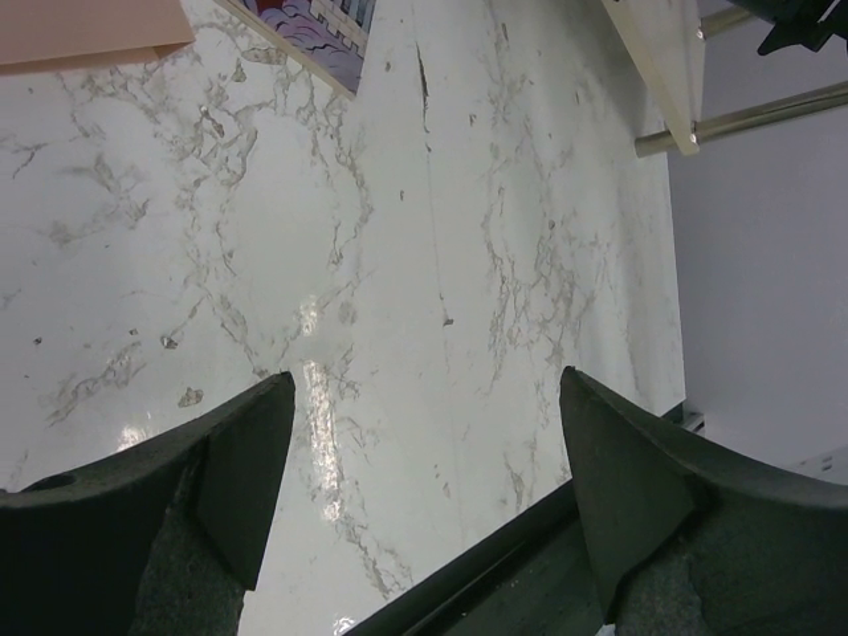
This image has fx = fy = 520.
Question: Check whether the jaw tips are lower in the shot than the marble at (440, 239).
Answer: Yes

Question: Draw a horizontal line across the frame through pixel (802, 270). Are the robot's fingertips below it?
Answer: Yes

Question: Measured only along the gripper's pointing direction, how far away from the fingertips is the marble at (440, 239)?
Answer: Around 7.1 in

